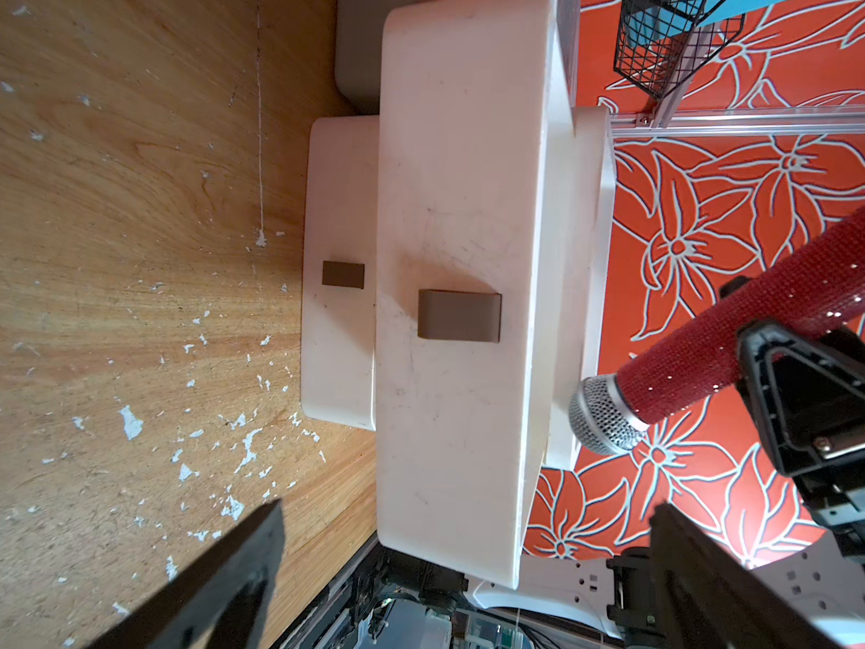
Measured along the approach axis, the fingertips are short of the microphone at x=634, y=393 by 0.128m.
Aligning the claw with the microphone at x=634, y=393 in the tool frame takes 0.114m to the right and 0.062m down.
